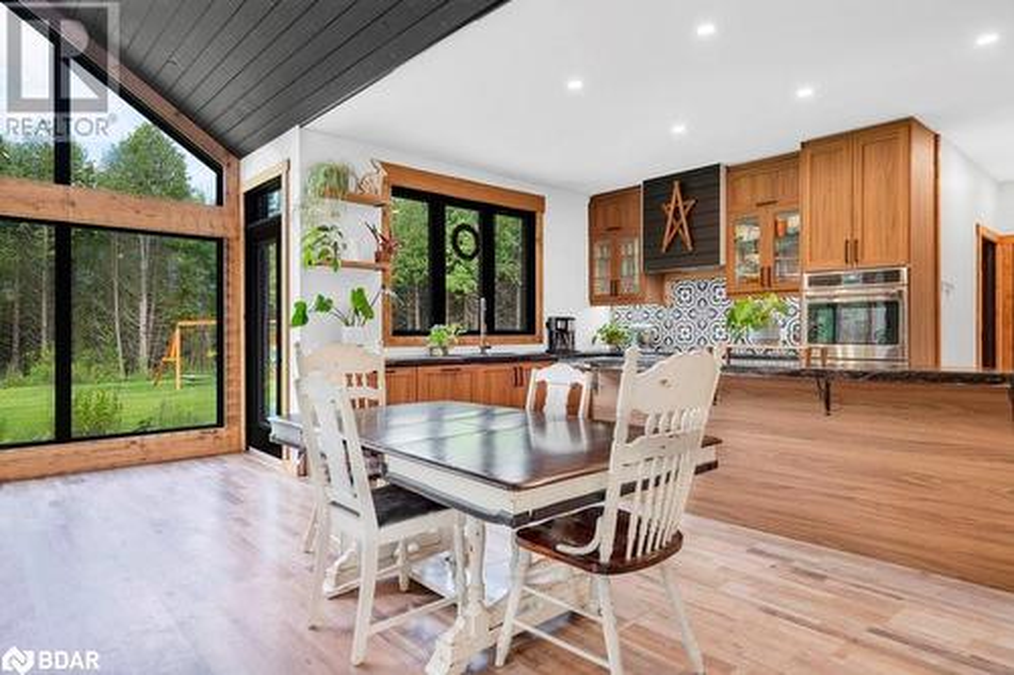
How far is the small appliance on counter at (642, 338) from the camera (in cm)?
666.0
